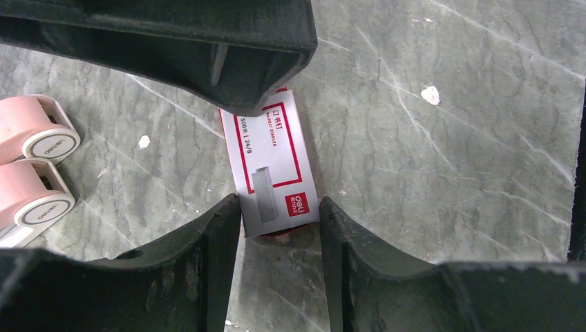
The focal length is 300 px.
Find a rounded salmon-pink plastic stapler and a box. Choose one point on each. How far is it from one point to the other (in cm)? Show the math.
Rounded salmon-pink plastic stapler: pixel (39, 134), depth: about 14.9 cm
Box: pixel (269, 160), depth: about 14.7 cm
Gap in the image plane: about 11.7 cm
Depth gap = 14.9 - 14.7 = 0.2 cm
Total distance = sqrt(gap in the image plane^2 + depth gap^2) = sqrt(11.7^2 + 0.2^2) = 11.7 cm
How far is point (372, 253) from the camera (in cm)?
8.1
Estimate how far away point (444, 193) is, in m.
0.148
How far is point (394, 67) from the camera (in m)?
0.161
